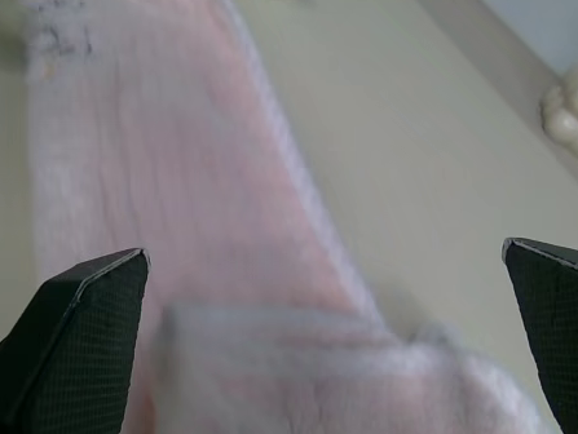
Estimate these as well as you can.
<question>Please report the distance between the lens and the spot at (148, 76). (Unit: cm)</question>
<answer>About 24.1 centimetres</answer>
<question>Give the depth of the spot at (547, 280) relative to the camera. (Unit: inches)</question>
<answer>About 3.4 inches</answer>
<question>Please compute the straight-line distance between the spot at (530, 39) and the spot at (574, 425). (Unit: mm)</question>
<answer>About 653 millimetres</answer>
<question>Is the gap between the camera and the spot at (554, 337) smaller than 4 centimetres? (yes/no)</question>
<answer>No</answer>
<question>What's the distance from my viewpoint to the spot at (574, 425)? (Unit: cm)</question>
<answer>About 7.9 centimetres</answer>
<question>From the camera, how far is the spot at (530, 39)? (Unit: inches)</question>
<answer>About 24.7 inches</answer>
